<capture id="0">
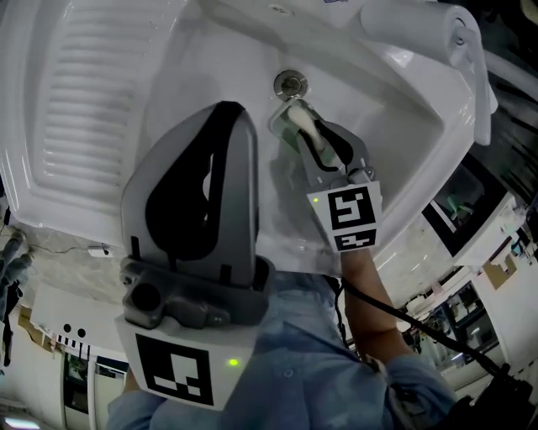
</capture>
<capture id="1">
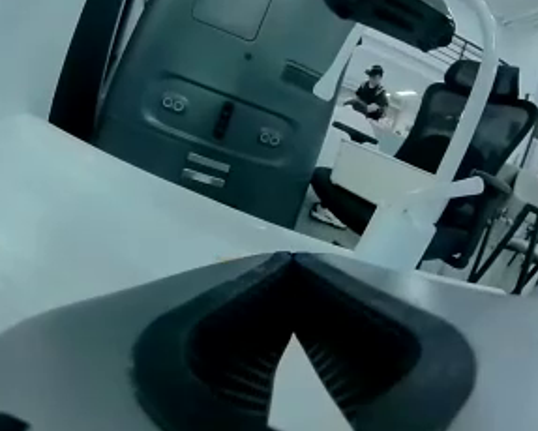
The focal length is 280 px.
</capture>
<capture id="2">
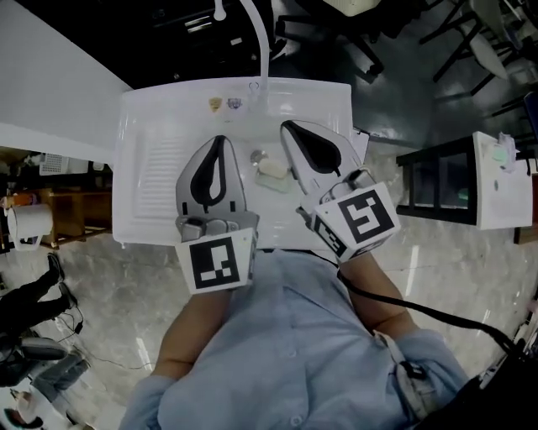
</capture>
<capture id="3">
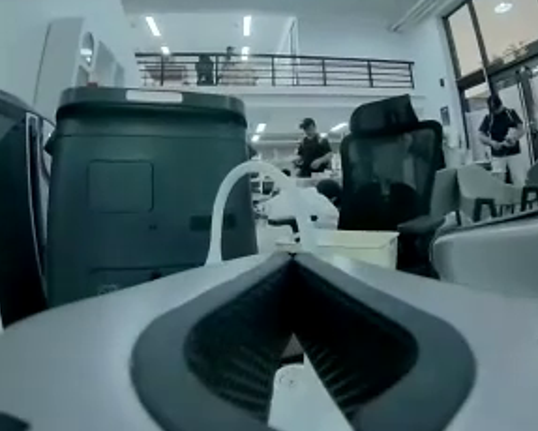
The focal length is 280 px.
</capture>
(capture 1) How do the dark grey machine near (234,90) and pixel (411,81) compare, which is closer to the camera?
dark grey machine near (234,90)
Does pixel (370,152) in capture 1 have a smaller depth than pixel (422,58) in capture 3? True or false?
True.
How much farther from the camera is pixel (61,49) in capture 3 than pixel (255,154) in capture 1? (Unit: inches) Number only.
30.2
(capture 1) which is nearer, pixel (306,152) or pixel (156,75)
pixel (156,75)
